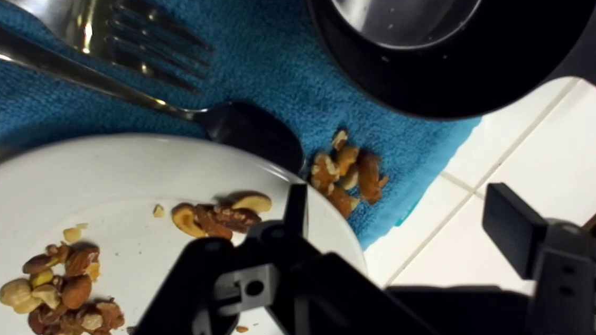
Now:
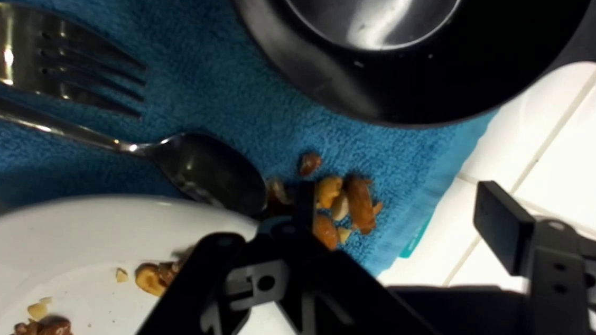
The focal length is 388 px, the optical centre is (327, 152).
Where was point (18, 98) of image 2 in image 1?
[82, 61]
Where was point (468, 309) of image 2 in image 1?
on the gripper
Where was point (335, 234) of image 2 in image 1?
[349, 201]
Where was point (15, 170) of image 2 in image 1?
[72, 125]
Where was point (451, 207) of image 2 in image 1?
[443, 186]
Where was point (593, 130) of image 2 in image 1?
[568, 129]
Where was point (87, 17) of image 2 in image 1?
out of view
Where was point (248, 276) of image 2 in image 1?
on the gripper
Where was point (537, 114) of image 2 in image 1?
[524, 112]
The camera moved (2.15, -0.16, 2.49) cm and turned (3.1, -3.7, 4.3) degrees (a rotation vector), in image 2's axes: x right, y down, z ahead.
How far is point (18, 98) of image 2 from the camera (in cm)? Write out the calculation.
Match in image 1: (82, 61)
Lens distortion: small
Without the rotation = (82, 61) rotated by (-3.1, 3.7, -4.3) degrees = (113, 103)
Shift in x = 113 - 18 = 95 px
Pixels from centre = 113 - 327 = -214 px
Depth = (focal length * move right - pixels from centre * move ahead) / shift = (388 * 2.15 - (-214) * 2.49) / 95 = (834.2 - (-532.86)) / 95 = 1367.06 / 95 = 14.4 cm
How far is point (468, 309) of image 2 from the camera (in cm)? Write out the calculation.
Match in image 1: it moves with the camera, so can't triangulate
Depth by eye ≈ 8.9 cm
